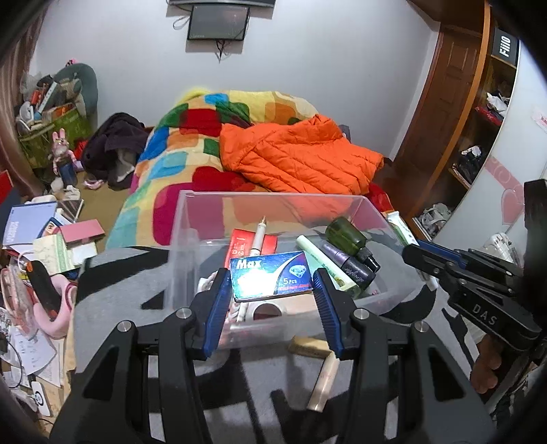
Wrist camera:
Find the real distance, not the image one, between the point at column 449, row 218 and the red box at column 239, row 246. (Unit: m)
1.49 m
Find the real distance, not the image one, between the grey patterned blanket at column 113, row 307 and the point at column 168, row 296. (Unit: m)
0.12 m
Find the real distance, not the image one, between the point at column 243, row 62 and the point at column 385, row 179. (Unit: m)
1.85 m
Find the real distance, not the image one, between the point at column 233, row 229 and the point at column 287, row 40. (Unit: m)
1.65 m
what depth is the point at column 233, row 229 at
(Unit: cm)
27 cm
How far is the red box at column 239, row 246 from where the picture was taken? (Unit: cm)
24 cm
